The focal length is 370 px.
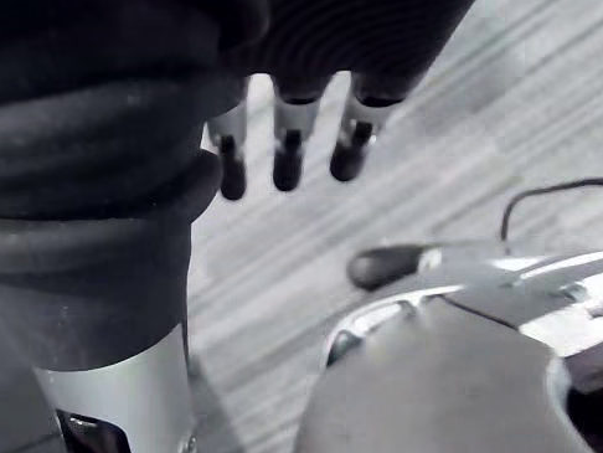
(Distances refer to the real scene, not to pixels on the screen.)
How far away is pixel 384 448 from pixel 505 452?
3.0 centimetres

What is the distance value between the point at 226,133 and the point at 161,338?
9.4cm

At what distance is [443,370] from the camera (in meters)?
0.130

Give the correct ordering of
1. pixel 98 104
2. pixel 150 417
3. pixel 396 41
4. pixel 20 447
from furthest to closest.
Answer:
pixel 20 447 → pixel 396 41 → pixel 150 417 → pixel 98 104

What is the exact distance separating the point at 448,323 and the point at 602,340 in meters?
0.048

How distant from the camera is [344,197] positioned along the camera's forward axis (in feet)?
1.972

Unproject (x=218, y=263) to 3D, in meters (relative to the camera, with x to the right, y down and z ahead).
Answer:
(-0.142, 0.064, 0.631)

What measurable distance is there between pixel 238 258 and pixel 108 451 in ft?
1.840

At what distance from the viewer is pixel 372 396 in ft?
0.431

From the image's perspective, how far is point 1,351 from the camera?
0.315m

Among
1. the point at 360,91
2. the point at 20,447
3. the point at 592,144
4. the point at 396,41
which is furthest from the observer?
the point at 592,144

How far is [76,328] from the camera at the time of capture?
0.190 feet

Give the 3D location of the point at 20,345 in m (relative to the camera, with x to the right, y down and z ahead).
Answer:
(-0.048, 0.020, 0.059)

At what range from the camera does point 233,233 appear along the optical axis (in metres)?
0.631

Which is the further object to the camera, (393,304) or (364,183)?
(364,183)

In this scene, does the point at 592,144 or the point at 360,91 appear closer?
the point at 360,91

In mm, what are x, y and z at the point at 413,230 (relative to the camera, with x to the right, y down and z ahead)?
(163, 5, 580)

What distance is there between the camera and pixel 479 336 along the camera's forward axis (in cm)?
14.4

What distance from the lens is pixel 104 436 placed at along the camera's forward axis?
6.8 cm

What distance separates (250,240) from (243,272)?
0.055 metres

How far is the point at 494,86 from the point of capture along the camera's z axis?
580mm

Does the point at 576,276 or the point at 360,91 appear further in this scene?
the point at 576,276

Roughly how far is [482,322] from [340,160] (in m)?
0.091
